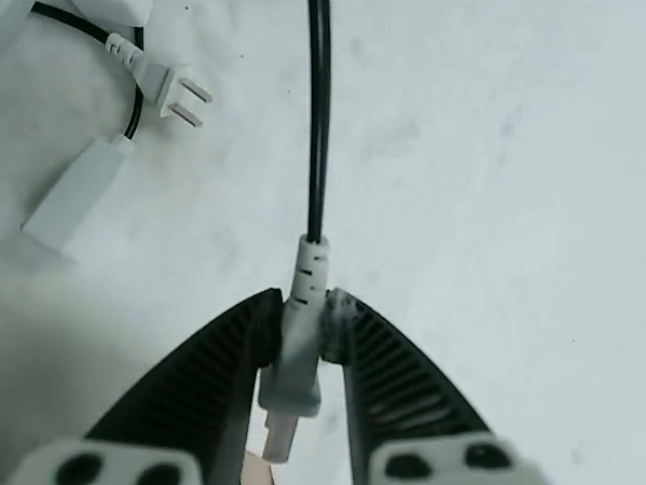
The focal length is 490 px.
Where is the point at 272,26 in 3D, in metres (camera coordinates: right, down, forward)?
(-0.025, -0.105, 0.236)

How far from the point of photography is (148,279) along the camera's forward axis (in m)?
0.23

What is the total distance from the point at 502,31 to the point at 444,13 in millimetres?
34

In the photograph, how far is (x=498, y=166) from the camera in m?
0.27

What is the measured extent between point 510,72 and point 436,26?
0.05 metres

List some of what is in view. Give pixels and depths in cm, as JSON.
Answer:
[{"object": "white outlet socket", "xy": [72, 195], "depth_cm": 19.0}, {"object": "white two-prong plug", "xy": [293, 357], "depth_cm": 12.6}]

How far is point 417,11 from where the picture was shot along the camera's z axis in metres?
0.25

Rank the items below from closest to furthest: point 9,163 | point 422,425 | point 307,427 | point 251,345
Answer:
point 422,425 → point 251,345 → point 9,163 → point 307,427

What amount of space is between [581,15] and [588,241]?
0.12 metres

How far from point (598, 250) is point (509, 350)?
0.08m

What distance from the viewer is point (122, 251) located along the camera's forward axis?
0.22 metres

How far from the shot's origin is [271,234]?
0.784ft

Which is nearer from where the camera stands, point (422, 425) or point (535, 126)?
point (422, 425)

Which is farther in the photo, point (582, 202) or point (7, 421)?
point (582, 202)

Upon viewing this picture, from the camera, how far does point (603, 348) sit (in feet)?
0.93

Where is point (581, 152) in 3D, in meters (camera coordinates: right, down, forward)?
(0.143, -0.050, 0.276)

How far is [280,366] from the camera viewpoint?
12.6 centimetres

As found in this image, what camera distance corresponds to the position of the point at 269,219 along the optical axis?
238 millimetres
